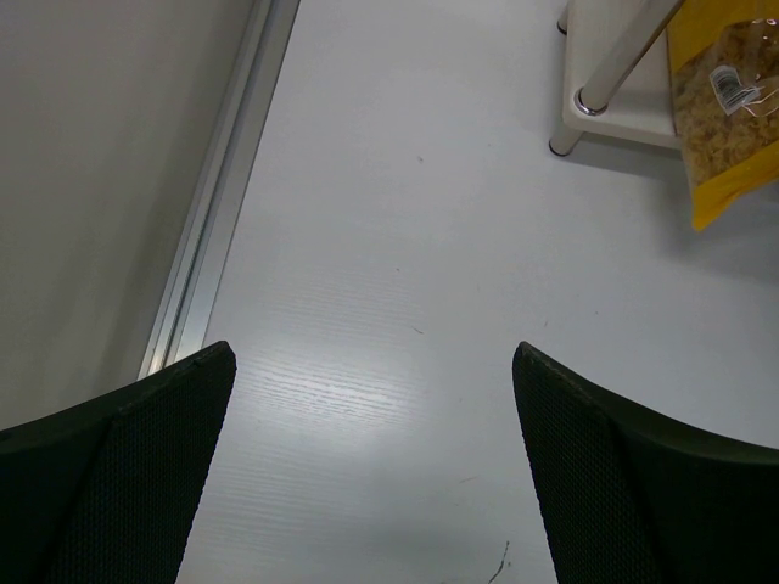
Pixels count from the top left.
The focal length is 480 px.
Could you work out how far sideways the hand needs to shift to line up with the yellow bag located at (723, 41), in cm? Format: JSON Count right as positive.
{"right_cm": 26.5}
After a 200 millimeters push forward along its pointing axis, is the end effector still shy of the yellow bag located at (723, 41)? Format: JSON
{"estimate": true}
